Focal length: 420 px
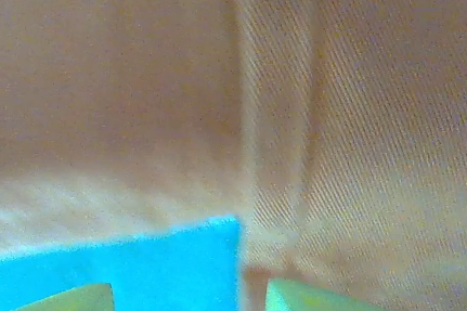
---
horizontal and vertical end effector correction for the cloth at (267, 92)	right by 3 cm, then up by 2 cm
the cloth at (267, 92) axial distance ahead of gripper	7 cm
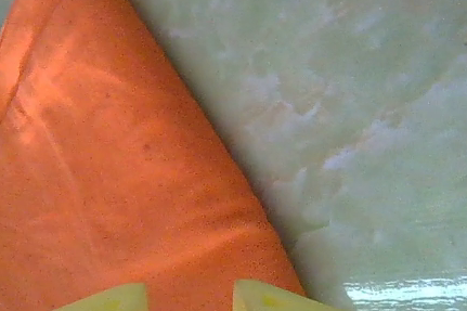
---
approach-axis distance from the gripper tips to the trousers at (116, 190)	15 cm
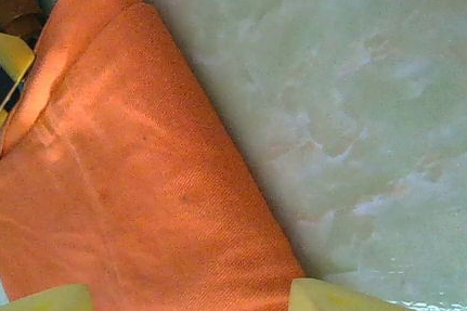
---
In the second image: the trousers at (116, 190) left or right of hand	left
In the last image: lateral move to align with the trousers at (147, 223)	left by 2 cm
